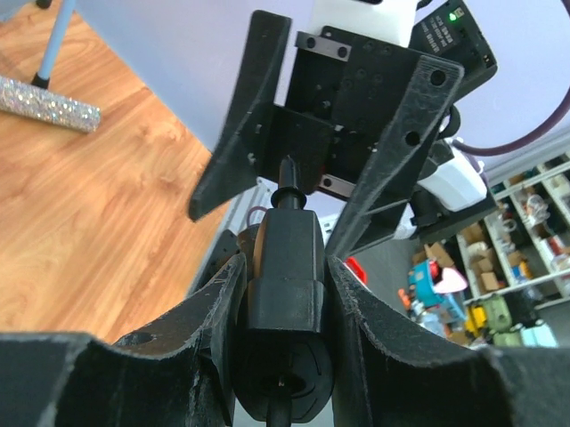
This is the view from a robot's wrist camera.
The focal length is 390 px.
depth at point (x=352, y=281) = 11 cm
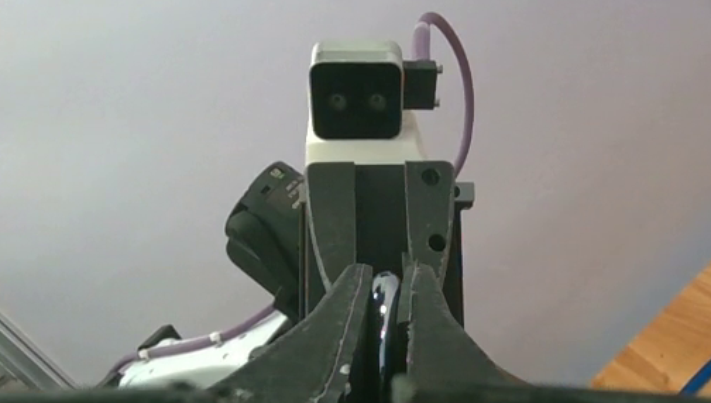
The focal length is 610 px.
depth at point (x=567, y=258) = 81 cm
